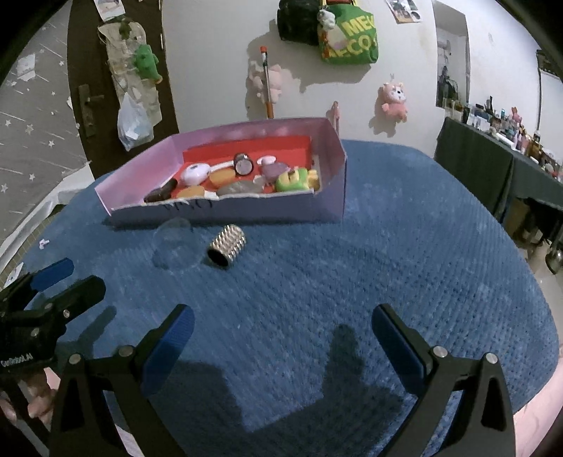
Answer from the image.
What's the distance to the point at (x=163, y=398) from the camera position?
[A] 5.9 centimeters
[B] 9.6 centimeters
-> [B]
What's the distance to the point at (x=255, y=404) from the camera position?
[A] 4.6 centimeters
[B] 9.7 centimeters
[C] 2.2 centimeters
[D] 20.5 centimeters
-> [B]
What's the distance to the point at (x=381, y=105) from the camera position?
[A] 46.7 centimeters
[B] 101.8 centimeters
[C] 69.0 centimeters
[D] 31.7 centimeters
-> [B]
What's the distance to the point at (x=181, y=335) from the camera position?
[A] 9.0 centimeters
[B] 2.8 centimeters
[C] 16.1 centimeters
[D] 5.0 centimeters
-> [A]
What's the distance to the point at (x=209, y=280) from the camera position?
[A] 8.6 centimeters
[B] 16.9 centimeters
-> [B]
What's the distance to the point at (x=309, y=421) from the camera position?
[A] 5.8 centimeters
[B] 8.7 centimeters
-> [B]
